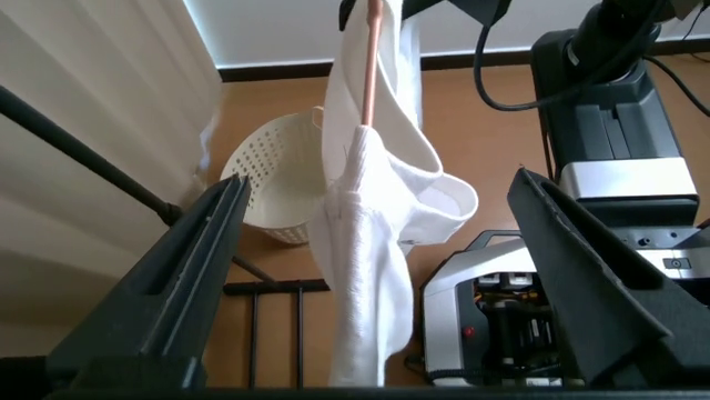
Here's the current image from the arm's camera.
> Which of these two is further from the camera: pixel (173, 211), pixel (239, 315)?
pixel (239, 315)
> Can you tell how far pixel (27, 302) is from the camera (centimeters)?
around 63.1 cm
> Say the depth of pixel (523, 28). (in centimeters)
around 134.8 cm
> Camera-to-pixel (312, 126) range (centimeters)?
around 117.6 cm
